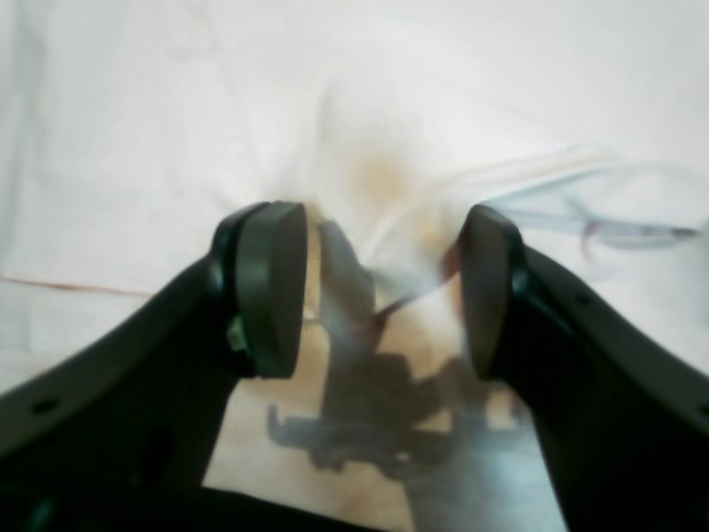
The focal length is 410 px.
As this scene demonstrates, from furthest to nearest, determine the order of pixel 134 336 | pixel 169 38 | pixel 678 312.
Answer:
pixel 169 38 → pixel 678 312 → pixel 134 336

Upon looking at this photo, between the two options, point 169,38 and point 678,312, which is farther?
point 169,38

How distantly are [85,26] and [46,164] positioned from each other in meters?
0.065

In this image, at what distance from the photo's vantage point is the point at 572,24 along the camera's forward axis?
5.60 inches

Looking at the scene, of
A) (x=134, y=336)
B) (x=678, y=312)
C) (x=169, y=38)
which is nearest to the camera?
(x=134, y=336)

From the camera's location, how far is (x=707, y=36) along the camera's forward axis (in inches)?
5.11

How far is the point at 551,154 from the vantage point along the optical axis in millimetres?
141

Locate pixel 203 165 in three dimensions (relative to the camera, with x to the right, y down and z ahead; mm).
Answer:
(-66, -45, 183)

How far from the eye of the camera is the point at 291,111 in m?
0.171

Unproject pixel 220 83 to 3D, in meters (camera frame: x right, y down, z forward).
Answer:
(-0.057, -0.079, 0.178)

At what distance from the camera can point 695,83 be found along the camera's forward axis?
132 mm

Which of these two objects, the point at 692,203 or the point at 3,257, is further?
the point at 3,257

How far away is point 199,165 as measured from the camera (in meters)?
0.183

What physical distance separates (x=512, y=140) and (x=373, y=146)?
0.052 m

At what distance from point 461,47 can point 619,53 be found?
56 millimetres

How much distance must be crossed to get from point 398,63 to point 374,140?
1.21 inches

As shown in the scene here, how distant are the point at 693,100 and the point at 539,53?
0.055m

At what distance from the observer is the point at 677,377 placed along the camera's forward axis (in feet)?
0.183

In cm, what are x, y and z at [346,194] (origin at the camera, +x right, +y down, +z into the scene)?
(-0.3, -2.8, 16.2)

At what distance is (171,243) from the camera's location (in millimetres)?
191

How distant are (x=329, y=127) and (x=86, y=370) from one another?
0.127 metres

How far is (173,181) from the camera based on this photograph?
187mm
